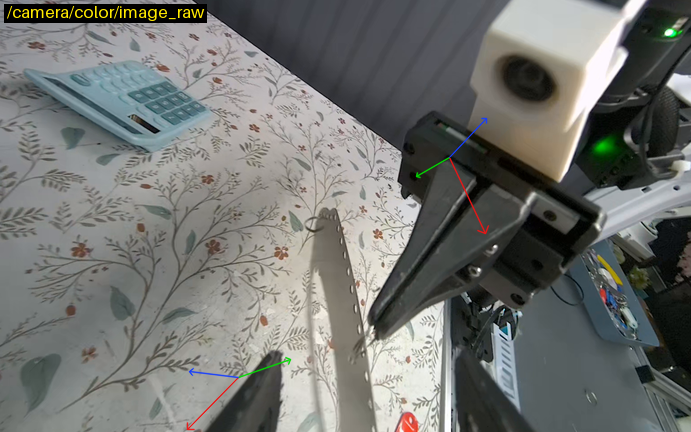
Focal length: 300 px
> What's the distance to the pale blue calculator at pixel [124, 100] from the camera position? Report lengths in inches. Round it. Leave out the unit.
14
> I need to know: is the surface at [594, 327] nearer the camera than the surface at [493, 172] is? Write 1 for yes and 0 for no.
0
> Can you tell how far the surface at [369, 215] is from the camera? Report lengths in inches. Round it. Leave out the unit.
19
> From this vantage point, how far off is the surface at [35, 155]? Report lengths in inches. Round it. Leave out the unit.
12
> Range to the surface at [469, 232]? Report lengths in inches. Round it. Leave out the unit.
5
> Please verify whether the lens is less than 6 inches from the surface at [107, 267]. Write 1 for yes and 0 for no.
0
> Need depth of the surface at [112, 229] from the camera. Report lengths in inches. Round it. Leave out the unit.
12
